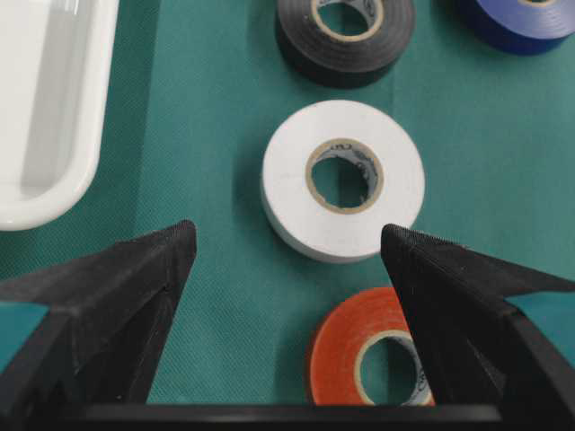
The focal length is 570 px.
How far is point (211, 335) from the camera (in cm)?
25.5
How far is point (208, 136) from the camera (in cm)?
27.9
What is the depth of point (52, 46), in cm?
27.8
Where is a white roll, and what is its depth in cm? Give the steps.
Location: (344, 129)
Endpoints: (276, 231), (402, 129)
Span in pixels = √((402 − 276)² + (231 − 129)²) = 162 px
Actual span ≈ 7.8 cm
Depth = focal length × actual span / span in pixels = 570 × 7.8 / 162 = 27.4 cm
